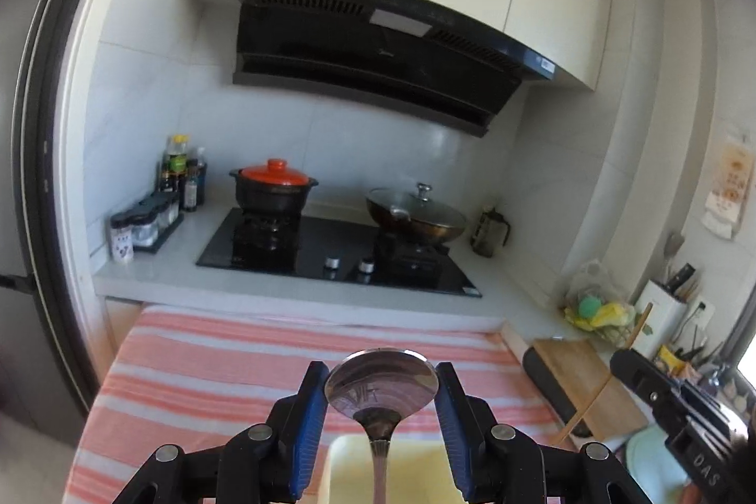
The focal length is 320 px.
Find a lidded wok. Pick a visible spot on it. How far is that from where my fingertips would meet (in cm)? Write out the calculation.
Where the fingertips would meet: at (378, 373), depth ≈ 13.1 cm
Lidded wok: at (415, 212), depth ≈ 84.1 cm
Forward = object depth - fingertip depth = 84.1 - 13.1 = 71.0 cm
Right of the fingertips ≈ 9.8 cm
Down from the fingertips ≈ -23.8 cm
Straight-line distance = √(forward² + right² + down²) = √(71.0² + 9.8² + (-23.8)²) = 75.5 cm
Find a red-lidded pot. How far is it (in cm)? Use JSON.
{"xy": [274, 185], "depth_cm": 75.1}
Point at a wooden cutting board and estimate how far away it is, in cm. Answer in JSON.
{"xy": [585, 387], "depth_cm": 58.3}
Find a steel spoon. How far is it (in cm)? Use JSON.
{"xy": [380, 403], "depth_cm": 10.2}
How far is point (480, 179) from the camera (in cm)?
121.5
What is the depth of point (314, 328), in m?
0.672
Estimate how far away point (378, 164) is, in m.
1.117
